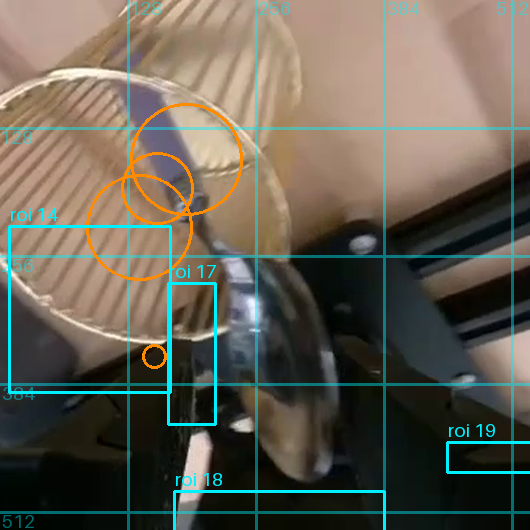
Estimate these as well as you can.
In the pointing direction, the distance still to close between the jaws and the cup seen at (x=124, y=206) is 0.137 meters.
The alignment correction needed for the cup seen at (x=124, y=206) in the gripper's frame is 0.059 meters left and 0.001 meters up.
